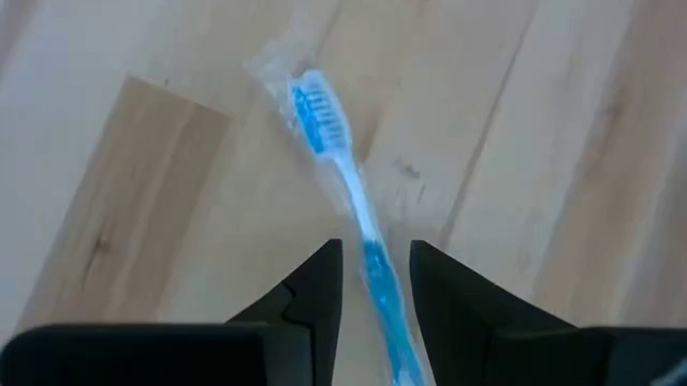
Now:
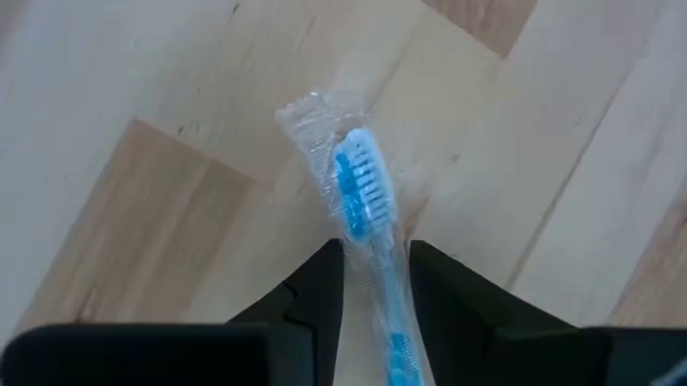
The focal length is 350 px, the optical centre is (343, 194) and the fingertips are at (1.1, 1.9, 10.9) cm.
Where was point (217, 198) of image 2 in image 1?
[202, 135]
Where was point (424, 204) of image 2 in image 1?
[375, 125]
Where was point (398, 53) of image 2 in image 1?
[336, 6]
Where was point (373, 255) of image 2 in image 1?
[336, 169]
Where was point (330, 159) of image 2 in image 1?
[290, 93]
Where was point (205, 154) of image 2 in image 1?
[189, 100]
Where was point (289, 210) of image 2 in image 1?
[261, 138]
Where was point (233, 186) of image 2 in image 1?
[215, 124]
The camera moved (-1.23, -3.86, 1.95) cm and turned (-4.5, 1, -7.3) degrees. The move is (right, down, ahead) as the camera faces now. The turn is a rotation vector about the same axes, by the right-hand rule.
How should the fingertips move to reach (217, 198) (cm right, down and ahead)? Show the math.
Same point in image 1: (202, 135)
Lens distortion: small
Corrected for the turn = (202, 135) rotated by (4.5, -1, 7.3) degrees = (203, 87)
Shift in y = 87 - 198 = -111 px
Pixels from centre = 87 - 194 = -107 px
Depth = (focal length * move down - pixels from centre * move ahead) / shift = (350 * (-3.86) - (-107) * 1.95) / (-111) = (-1351 - (-208.65)) / (-111) = -1142.35 / (-111) = 10.3 cm
Right of the camera = (x - centre x) * depth / focal length = (217 - 343) * 10.3 / 350 = -3.7 cm
Down from the camera = (y - centre y) * depth / focal length = (198 - 194) * 10.3 / 350 = 0.1 cm
Offset = (right, down, depth) - fingertips = (-3.7, 0.1, 10.3) - (1.1, 1.9, 10.9) = (-4.8, -1.8, -0.6) cm
Would closing now pinch that exact spot? no
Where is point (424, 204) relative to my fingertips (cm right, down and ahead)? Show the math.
Same point in image 1: (375, 125)
Lens distortion: small
Corrected for the turn = (375, 125) rotated by (4.5, -1, 7.3) degrees = (380, 101)
Shift in y = 101 - 204 = -103 px
Pixels from centre = 101 - 194 = -93 px
Depth = (focal length * move down - pixels from centre * move ahead) / shift = (350 * (-3.86) - (-93) * 1.95) / (-103) = (-1351 - (-181.35)) / (-103) = -1169.65 / (-103) = 11.4 cm
Right of the camera = (x - centre x) * depth / focal length = (424 - 343) * 11.4 / 350 = 2.6 cm
Down from the camera = (y - centre y) * depth / focal length = (204 - 194) * 11.4 / 350 = 0.3 cm
Offset = (right, down, depth) - fingertips = (2.6, 0.3, 11.4) - (1.1, 1.9, 10.9) = (1.5, -1.6, 0.5) cm
Would closing now pinch that exact spot? maybe
